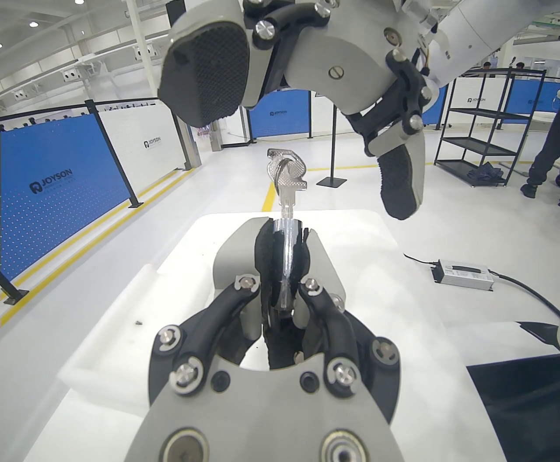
In camera coordinates, the grey power adapter seen at (463,273) has a depth of 1.08m.
The depth of the surface at (460,257) is 1.29m.
Subtracting the depth of the silver key seen at (286,175) from that of the surface at (50,162) gives 1.53m.
